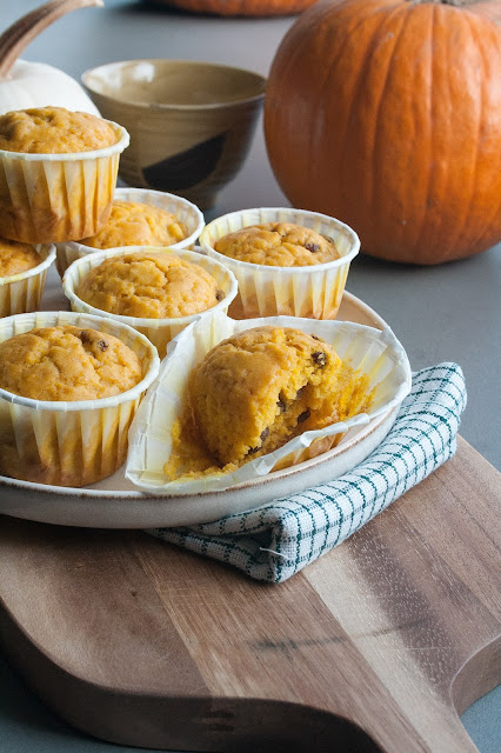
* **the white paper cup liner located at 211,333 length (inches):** 4.8
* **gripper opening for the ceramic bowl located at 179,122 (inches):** 4.6
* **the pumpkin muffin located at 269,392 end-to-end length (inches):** 2.8
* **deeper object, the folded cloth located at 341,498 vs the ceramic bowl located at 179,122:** ceramic bowl
